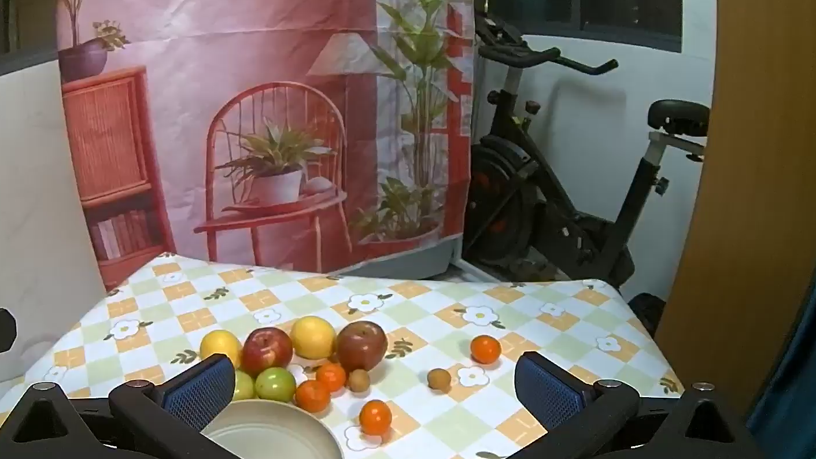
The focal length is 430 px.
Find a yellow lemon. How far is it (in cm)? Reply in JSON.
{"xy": [312, 335], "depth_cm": 53.6}
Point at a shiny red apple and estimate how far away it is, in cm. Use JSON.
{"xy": [267, 347], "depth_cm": 49.4}
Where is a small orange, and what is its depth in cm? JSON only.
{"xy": [486, 347], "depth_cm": 53.0}
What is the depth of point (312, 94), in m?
1.110
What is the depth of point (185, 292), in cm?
71.2
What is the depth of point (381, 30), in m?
1.144
